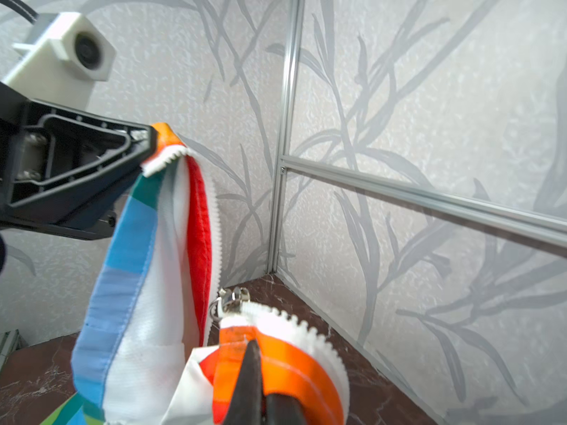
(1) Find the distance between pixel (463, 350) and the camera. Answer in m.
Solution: 0.480
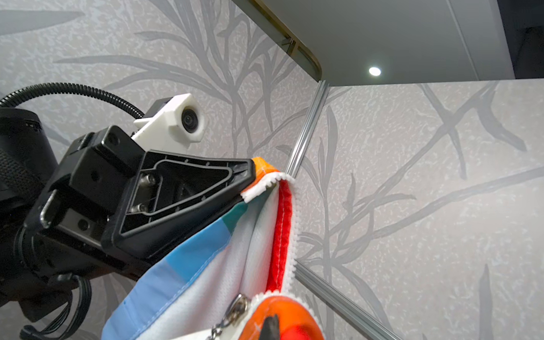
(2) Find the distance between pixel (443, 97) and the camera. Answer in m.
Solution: 0.610
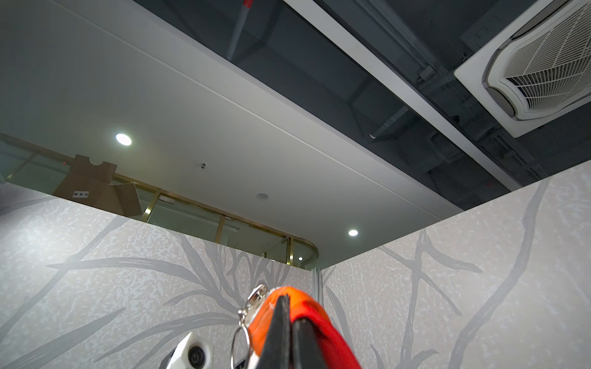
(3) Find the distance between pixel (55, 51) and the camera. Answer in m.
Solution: 1.380
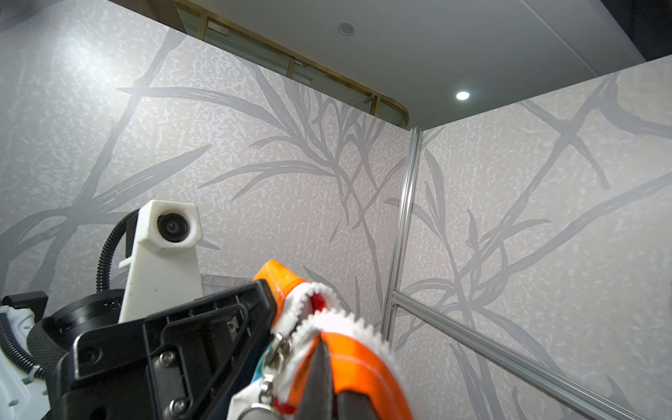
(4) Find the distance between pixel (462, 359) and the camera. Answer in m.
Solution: 0.632
